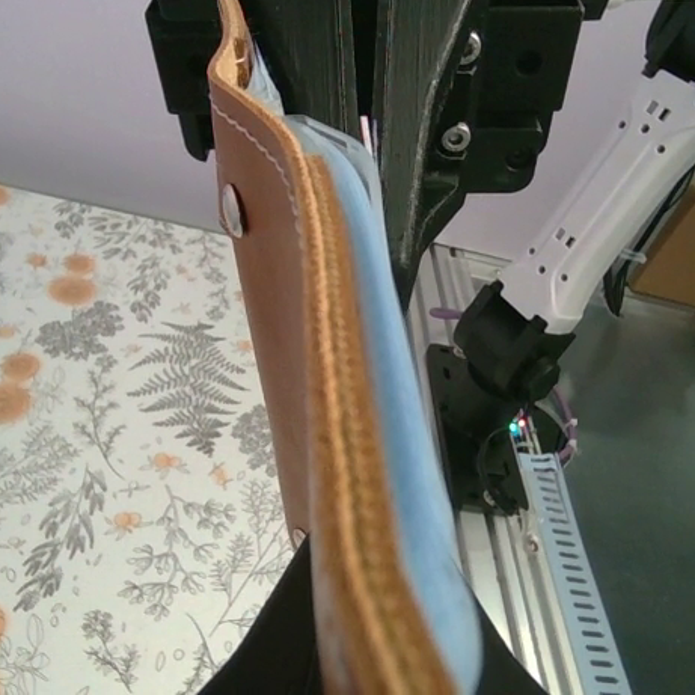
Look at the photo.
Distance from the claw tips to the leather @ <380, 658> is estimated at 1.5 inches.
